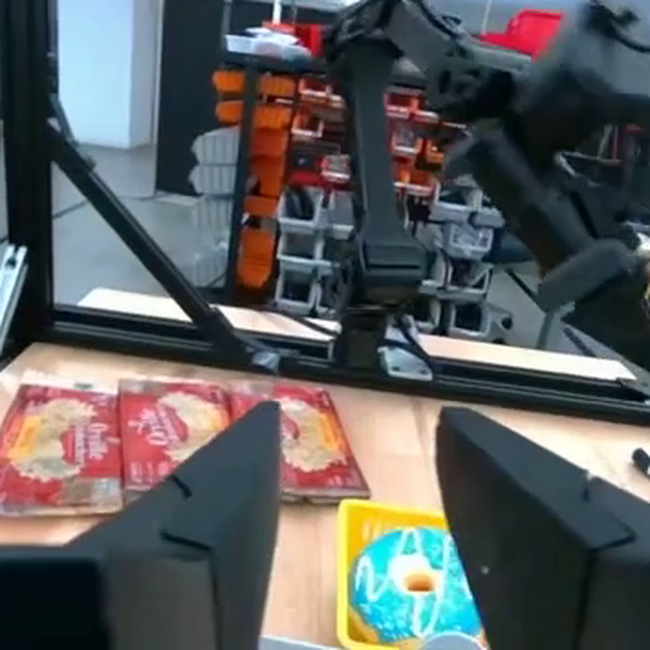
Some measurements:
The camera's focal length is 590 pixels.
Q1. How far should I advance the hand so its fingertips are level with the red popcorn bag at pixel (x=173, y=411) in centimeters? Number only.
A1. 36.6

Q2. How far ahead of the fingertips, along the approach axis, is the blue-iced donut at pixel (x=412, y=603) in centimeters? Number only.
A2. 14.1

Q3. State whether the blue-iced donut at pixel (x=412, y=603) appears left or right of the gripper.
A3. right

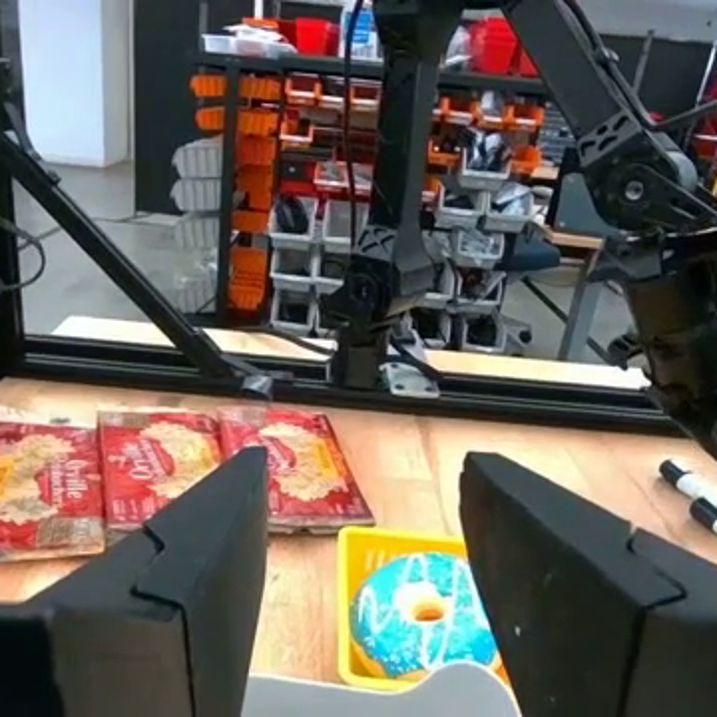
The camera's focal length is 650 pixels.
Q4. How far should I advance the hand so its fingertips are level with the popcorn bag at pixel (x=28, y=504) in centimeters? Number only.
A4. 28.1

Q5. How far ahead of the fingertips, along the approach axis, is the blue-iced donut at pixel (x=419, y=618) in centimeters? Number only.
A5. 16.2

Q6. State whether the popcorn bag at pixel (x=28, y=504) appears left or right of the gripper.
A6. left

